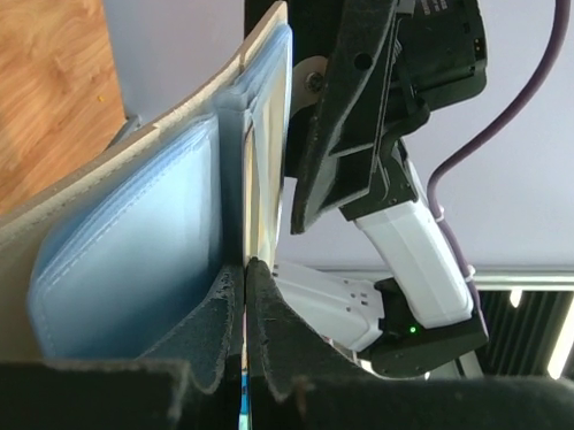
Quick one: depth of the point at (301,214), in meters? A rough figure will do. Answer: 0.19 m
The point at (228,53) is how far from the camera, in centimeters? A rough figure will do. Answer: 67 cm
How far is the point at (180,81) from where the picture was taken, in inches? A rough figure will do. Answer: 27 in
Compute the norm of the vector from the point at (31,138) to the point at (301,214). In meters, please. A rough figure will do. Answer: 0.35 m
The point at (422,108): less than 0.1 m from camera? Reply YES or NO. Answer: NO
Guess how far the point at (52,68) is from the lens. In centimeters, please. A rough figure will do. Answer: 47 cm
